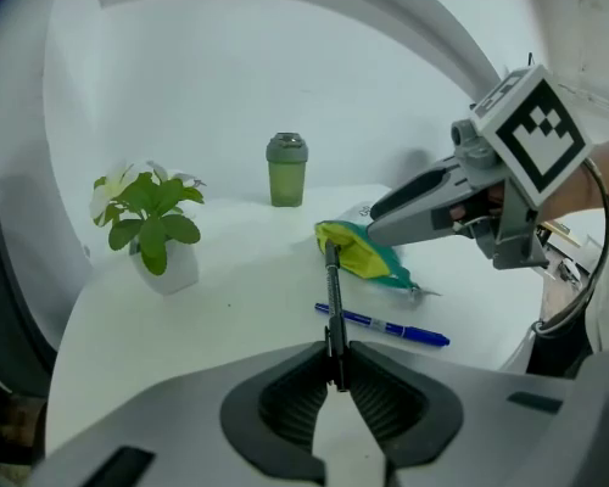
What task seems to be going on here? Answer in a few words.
Putting a pen into a pouch.
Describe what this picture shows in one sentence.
Two grippers work over a white table, one holding a dark pen at the opening of a green and yellow pouch, with a blue pen, a green cup with a grey lid and a potted plant nearby.
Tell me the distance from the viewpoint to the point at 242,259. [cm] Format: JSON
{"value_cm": 25.8}
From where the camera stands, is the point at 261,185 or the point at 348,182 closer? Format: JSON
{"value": "point at 261,185"}
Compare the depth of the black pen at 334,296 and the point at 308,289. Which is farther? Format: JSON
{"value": "point at 308,289"}
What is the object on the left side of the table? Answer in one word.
Plant
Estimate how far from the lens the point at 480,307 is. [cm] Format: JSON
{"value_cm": 16.9}
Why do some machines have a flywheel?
A flywheel stores energy as it spins, which helps keep the machine's speed steady.
